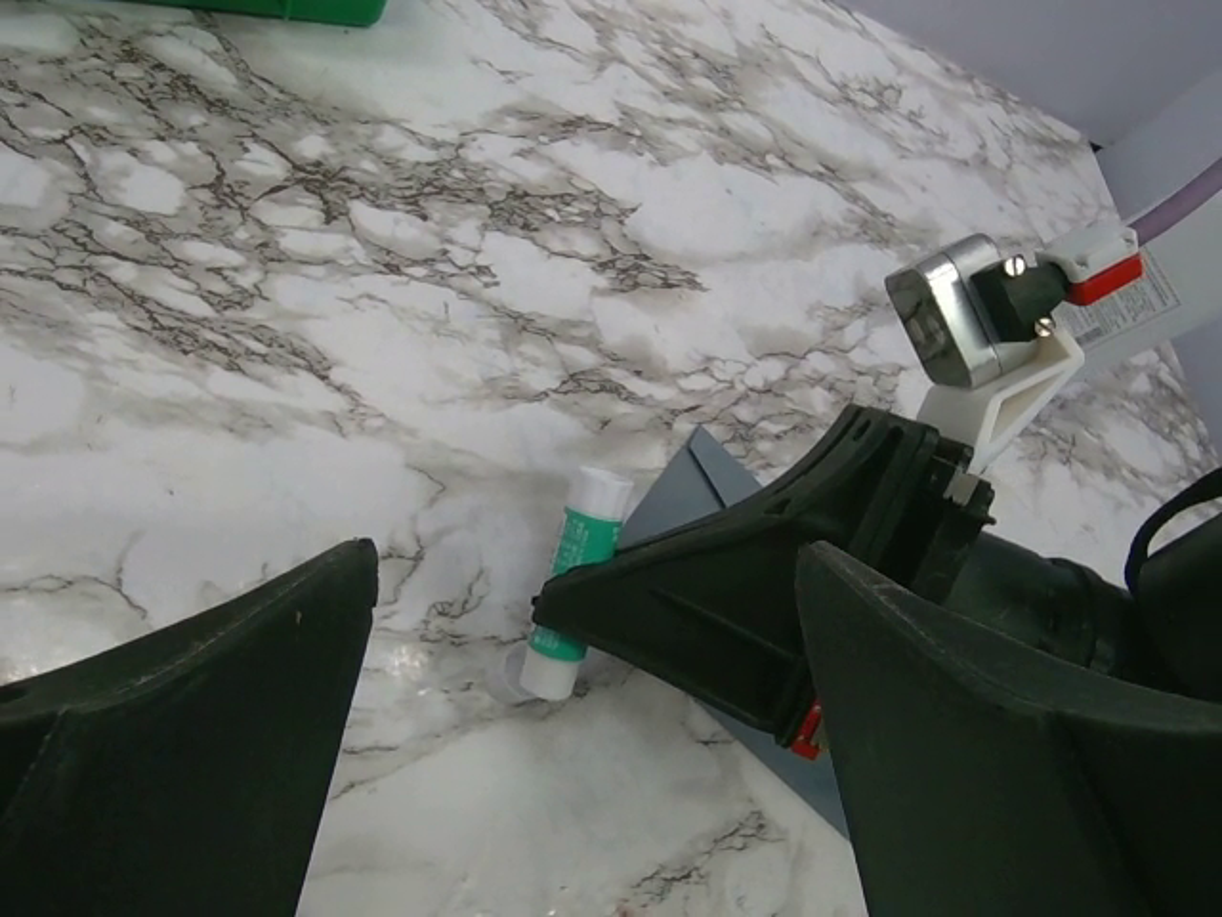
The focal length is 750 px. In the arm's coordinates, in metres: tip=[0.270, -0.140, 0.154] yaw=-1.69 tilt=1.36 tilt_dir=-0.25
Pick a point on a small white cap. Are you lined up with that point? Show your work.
Small white cap: at (548, 679)
Spot straight below the gripper: (401, 675)
Offset right in the image: about 0.037 m
Offset up in the image: about -0.005 m
Image right, in the arm's axes = (cos(yaw), sin(yaw)) = (cos(-1.69), sin(-1.69)) = (-0.119, -0.993)
Image up, in the arm's axes = (-sin(yaw), cos(yaw)) = (0.993, -0.119)
Move = offset right * image right + offset up * image up = 0.037 * (-0.119, -0.993) + (-0.005) * (0.993, -0.119) = (-0.009, -0.036) m
New position = tip + move = (0.270, -0.140) + (-0.009, -0.036) = (0.261, -0.176) m
Length of the move = sqrt((-0.009)^2 + (-0.036)^2) = 0.037 m
Lined up (within 0.02 m)? 0.037 >= 0.02, so no
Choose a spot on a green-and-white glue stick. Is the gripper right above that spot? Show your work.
Green-and-white glue stick: at (600, 495)
Spot straight below the gripper: (401, 675)
Offset right in the image: about 0.035 m
Offset up in the image: about 0.045 m
Image right, in the arm's axes = (cos(yaw), sin(yaw)) = (cos(-1.69), sin(-1.69)) = (-0.119, -0.993)
Image up, in the arm's axes = (-sin(yaw), cos(yaw)) = (0.993, -0.119)
Move = offset right * image right + offset up * image up = 0.035 * (-0.119, -0.993) + 0.045 * (0.993, -0.119) = (0.041, -0.040) m
New position = tip + move = (0.270, -0.140) + (0.041, -0.040) = (0.311, -0.180) m
Length of the move = sqrt(0.041^2 + (-0.040)^2) = 0.057 m
Lined up (within 0.02 m)? 0.057 >= 0.02, so no
